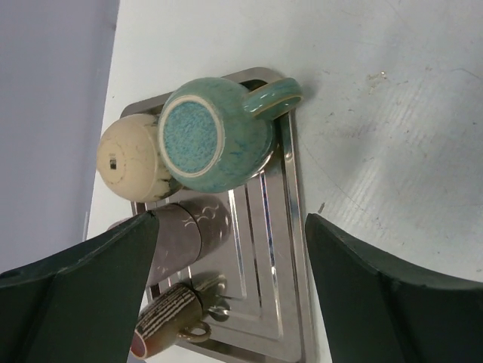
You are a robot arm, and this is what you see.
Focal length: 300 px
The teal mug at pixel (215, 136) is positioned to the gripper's left.
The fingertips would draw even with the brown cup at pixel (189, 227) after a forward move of 4.3 inches.
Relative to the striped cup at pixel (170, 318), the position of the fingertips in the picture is higher.
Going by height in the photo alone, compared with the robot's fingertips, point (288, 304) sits lower.
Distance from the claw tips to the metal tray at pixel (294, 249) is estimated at 7.1 inches.
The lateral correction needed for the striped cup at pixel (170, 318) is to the left.
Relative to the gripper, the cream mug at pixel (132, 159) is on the left.
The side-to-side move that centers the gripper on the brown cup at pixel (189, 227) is 2.3 inches left.
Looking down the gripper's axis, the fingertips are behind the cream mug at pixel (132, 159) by 4.9 inches.
